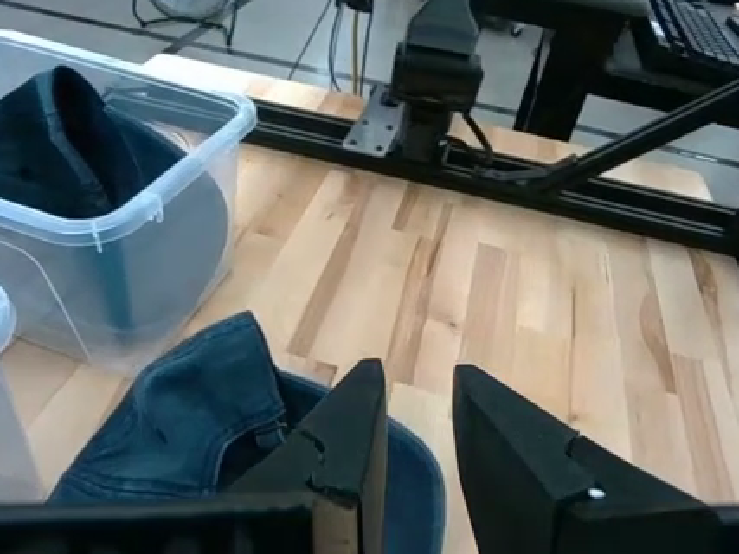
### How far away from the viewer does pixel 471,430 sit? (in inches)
3.5 in

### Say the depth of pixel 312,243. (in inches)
20.9 in

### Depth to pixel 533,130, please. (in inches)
37.0 in

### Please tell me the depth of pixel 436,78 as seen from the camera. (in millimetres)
543 mm

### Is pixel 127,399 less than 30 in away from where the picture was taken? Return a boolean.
True

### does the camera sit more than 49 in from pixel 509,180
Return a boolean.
False

